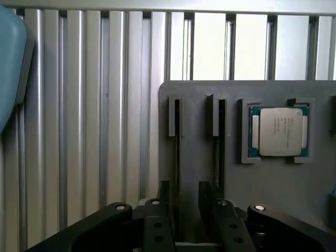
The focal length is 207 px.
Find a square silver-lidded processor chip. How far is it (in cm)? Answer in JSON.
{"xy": [278, 131], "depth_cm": 17.9}
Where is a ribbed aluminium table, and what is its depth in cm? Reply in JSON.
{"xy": [79, 131], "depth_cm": 20.2}
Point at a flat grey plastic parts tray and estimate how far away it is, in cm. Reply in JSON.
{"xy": [195, 152], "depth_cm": 19.5}
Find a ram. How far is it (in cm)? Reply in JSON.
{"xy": [176, 158], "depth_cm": 18.9}
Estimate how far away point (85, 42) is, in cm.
20.0
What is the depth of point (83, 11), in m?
0.199
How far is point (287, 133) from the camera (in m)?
0.179
